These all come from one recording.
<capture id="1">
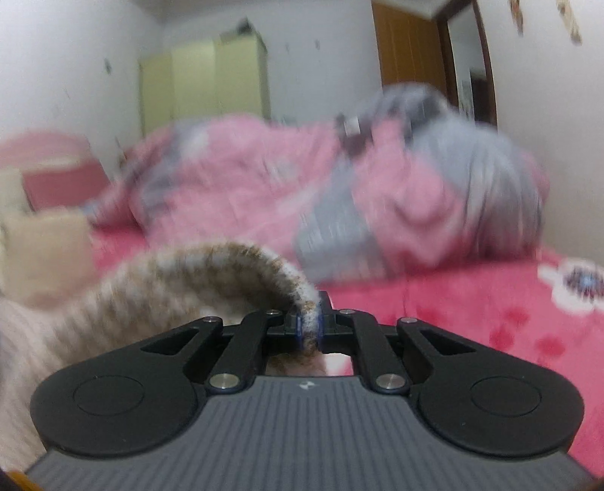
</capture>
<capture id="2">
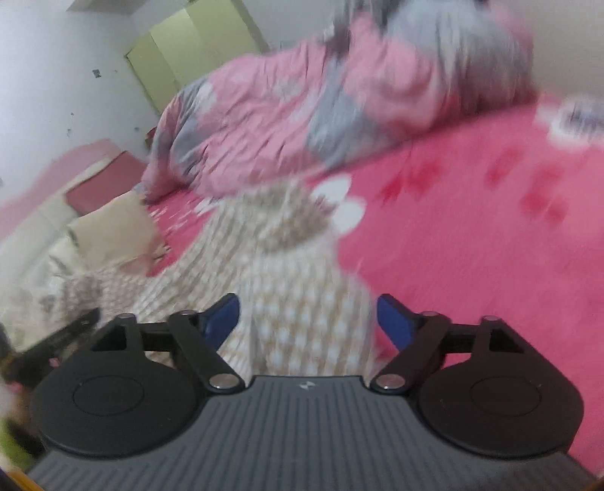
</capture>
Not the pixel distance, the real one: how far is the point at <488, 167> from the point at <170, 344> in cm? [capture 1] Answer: 56.9 cm
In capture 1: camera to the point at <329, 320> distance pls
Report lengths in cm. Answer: 9.9 cm
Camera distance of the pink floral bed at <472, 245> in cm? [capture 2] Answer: 25.6 cm
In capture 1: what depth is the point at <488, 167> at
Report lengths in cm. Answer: 45.3 cm
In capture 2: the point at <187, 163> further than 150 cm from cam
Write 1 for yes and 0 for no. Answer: 0
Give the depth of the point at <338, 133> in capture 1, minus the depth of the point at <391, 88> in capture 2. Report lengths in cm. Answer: 25.2 cm
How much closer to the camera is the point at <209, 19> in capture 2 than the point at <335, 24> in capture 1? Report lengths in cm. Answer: 41.7 cm
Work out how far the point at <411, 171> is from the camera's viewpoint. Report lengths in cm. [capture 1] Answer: 54.0 cm
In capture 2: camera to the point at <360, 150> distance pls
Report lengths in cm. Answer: 52.0 cm
